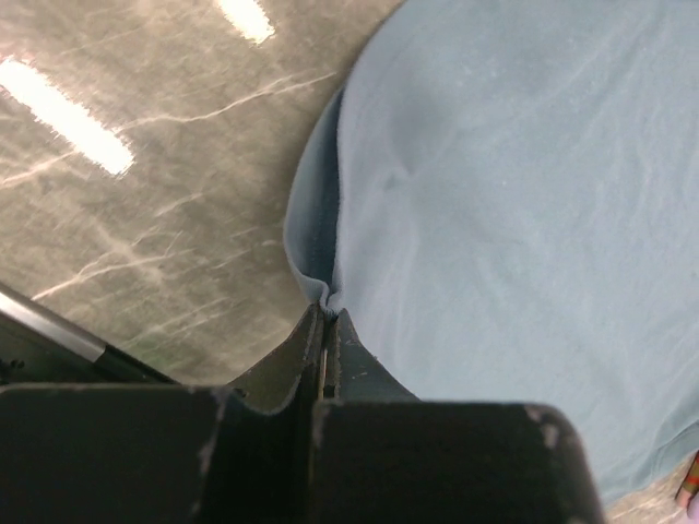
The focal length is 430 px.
what is distance of the spot at column 630, row 501 to the camera
[A] 44.3 inches
[B] 23.8 inches
[C] 12.7 inches
Answer:
B
whats closer to the camera the teal cloth at column 502, row 219 or the spot at column 319, row 83
[A] the teal cloth at column 502, row 219
[B] the spot at column 319, row 83
Answer:
B
Can you estimate how far the spot at column 59, row 379 is from the teal cloth at column 502, row 219?
[A] 22.6 inches
[B] 82.6 inches
[C] 11.8 inches
[D] 43.2 inches
Answer:
C
what depth is the spot at column 614, row 251 at
[A] 14.5 inches
[B] 8.8 inches
[C] 38.9 inches
[D] 23.7 inches
Answer:
A
How far are the spot at column 630, row 501 and the spot at column 441, row 122 from each other?
[A] 49.5 inches
[B] 6.7 inches
[C] 25.4 inches
[D] 13.1 inches
Answer:
C
In three-dimensional space, how far apart are the spot at column 565, row 265 and the spot at column 319, row 83?
[A] 9.9 inches
[B] 6.0 inches
[C] 16.3 inches
Answer:
A
Looking at this photo, what's the depth of the spot at column 59, row 379?
[A] 14.5 inches
[B] 9.4 inches
[C] 6.1 inches
[D] 3.9 inches
Answer:
B
